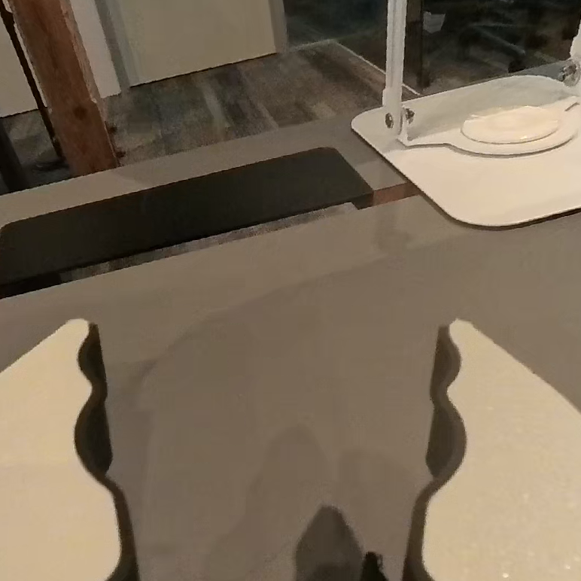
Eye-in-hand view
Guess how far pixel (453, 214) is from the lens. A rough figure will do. ~0.36 meters
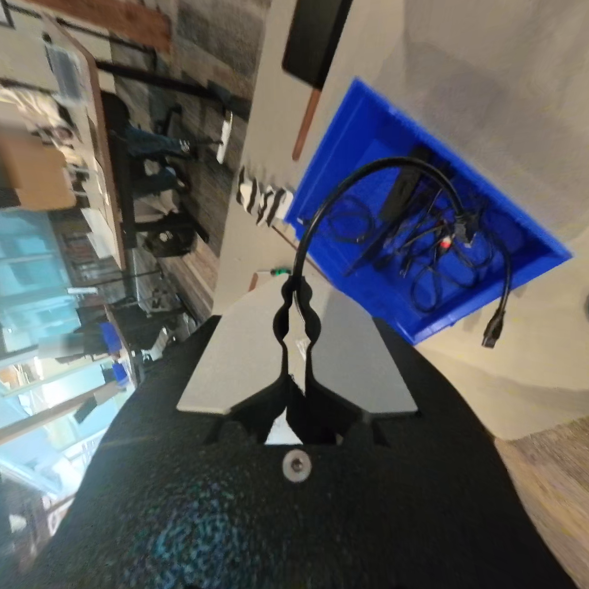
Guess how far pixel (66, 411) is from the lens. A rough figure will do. ~3.83 meters
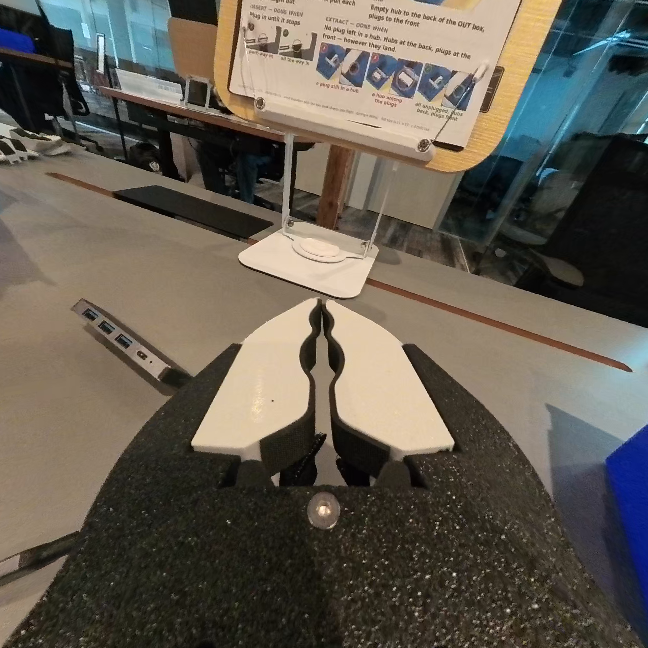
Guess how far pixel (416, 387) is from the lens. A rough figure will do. ~0.08 meters
